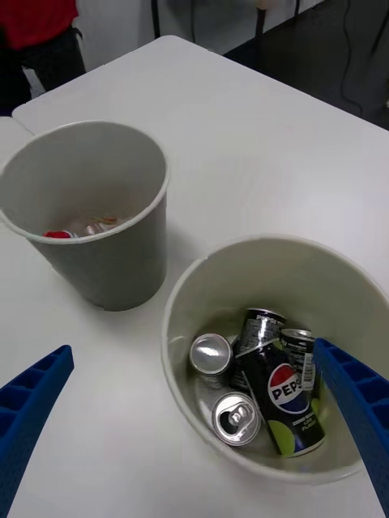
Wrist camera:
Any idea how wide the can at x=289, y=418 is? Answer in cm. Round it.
5 centimeters
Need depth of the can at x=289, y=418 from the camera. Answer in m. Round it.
That's 0.31 meters.
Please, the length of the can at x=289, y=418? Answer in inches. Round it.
My estimate is 6 inches.
